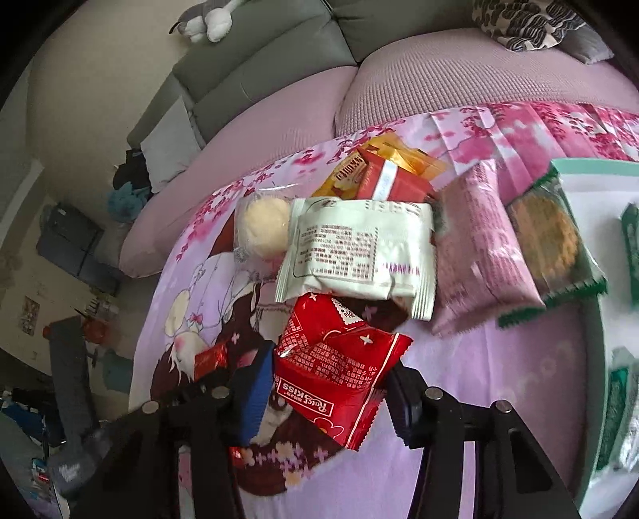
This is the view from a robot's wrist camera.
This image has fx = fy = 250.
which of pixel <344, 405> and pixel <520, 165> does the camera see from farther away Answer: Pixel <520, 165> is further.
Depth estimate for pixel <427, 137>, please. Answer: Around 20.0 cm.
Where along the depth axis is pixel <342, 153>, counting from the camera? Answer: Depth: 25.5 cm.
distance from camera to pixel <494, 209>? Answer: The camera is 10.0 cm from pixel <494, 209>.
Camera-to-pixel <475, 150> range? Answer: It's roughly 16.3 cm from the lens.
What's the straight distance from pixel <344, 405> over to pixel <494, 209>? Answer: approx 11.8 cm
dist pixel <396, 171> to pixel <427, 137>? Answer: Best guess: 11.7 cm.
